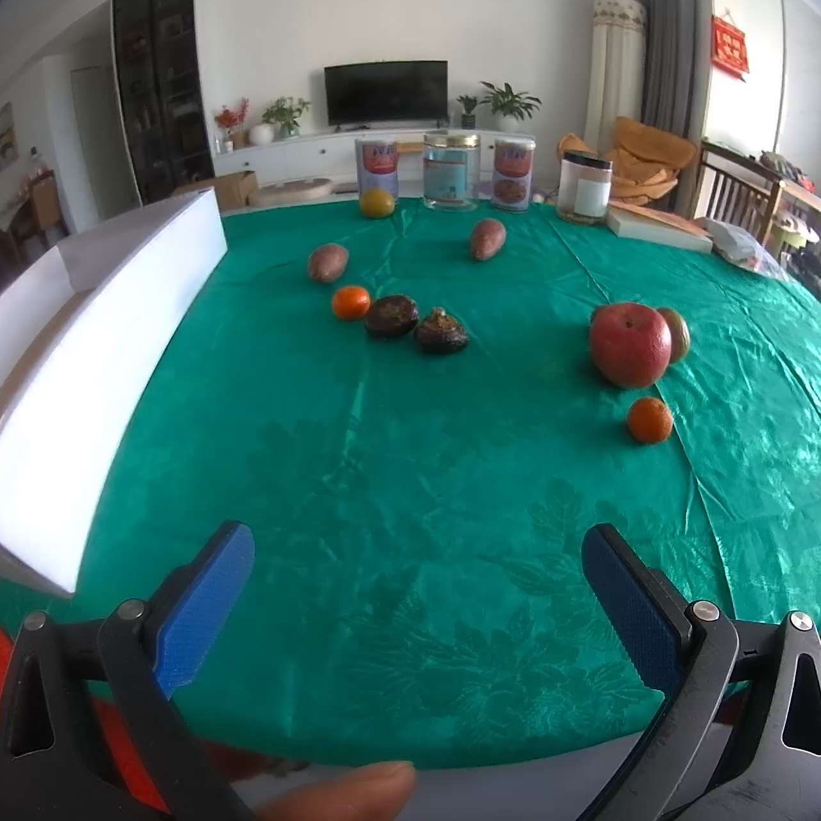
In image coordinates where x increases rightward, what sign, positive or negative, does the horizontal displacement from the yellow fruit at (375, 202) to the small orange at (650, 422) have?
positive
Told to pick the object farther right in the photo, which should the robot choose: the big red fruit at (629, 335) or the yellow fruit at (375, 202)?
the big red fruit
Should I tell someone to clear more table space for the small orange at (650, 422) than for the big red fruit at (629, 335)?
no
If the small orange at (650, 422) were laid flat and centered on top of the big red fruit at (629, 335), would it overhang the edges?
no
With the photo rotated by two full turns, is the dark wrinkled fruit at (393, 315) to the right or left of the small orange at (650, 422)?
left
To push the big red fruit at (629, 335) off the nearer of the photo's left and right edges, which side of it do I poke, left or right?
left
